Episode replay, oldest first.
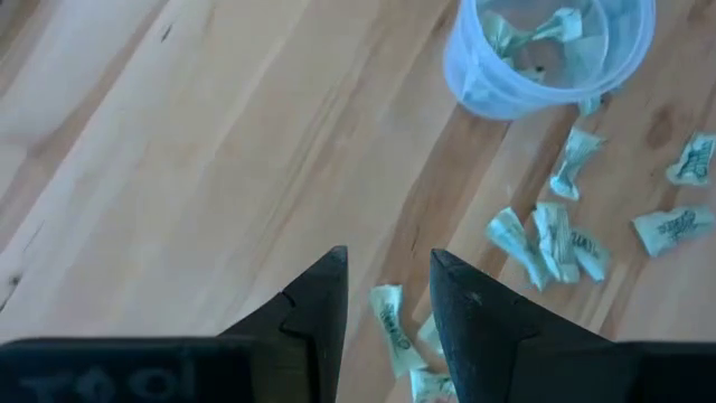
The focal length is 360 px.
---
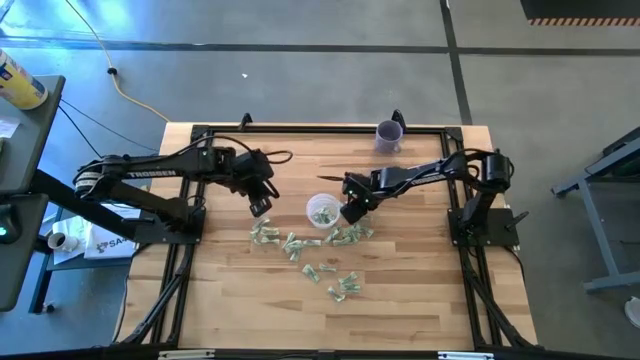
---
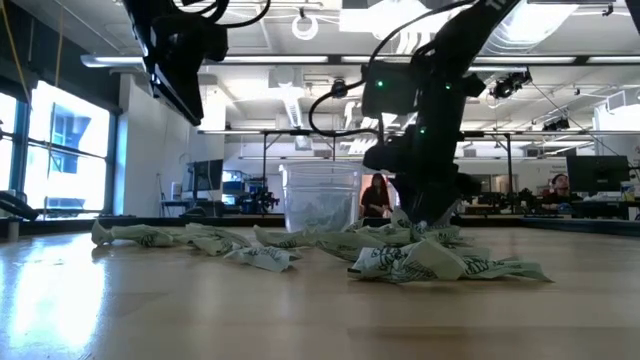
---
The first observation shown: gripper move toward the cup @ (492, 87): 6.9cm to the right, then 4.8cm up, then 13.3cm forward
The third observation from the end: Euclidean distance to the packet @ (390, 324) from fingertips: 16.1cm
